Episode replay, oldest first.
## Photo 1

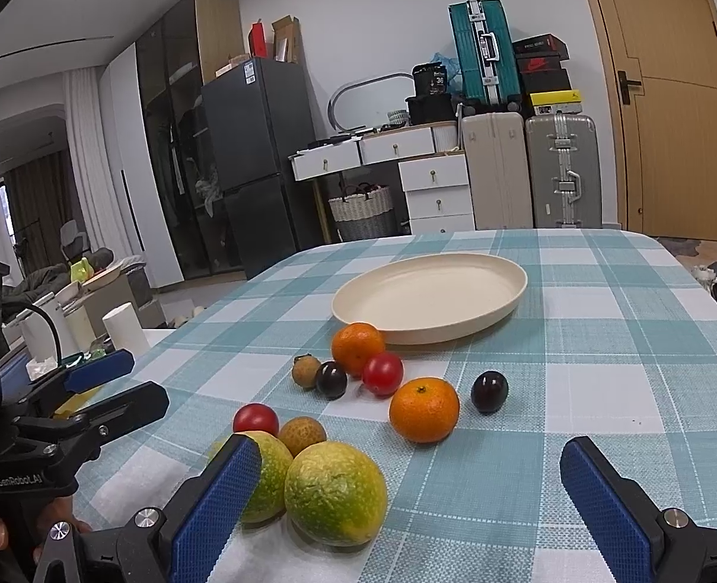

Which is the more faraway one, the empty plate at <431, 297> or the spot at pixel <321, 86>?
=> spot at pixel <321, 86>
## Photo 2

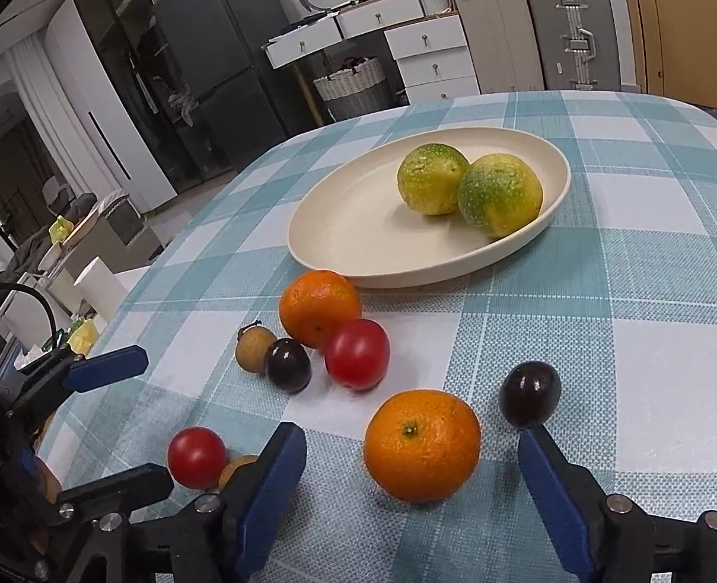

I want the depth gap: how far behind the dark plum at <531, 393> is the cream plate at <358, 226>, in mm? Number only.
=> 161
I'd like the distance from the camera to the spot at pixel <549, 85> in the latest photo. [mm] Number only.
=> 1379
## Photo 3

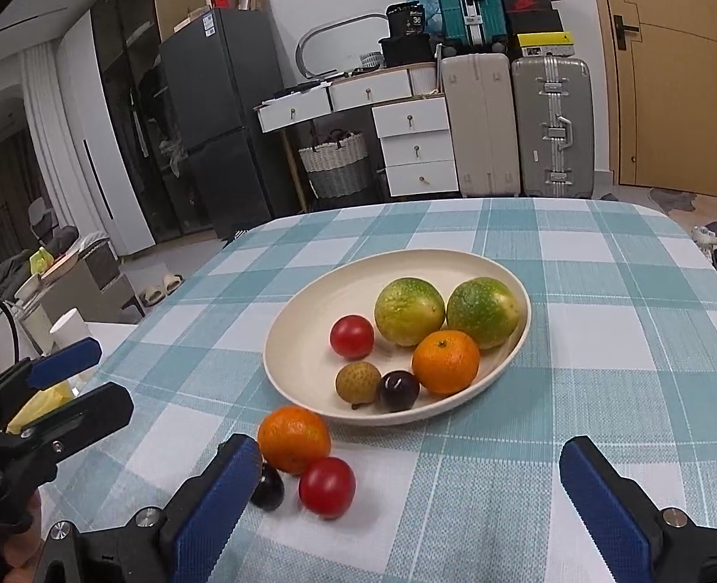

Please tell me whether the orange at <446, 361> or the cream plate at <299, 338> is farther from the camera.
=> cream plate
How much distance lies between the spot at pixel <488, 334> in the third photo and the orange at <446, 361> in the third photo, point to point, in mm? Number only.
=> 37
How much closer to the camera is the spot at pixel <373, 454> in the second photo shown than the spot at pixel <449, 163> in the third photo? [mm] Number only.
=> 1582
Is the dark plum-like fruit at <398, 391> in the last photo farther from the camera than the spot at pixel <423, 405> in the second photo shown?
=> Yes.
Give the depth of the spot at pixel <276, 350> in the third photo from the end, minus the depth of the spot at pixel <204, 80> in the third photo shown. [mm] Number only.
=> -1460
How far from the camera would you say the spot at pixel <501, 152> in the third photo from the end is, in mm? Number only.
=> 1685
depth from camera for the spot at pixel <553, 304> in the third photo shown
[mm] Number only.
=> 276
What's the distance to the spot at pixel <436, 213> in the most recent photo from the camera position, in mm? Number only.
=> 511
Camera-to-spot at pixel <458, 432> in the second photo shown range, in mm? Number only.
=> 107
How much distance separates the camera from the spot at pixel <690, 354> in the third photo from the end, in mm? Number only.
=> 197
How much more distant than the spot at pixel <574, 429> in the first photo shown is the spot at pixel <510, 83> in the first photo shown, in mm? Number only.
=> 1424
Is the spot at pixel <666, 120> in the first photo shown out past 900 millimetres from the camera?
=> Yes.
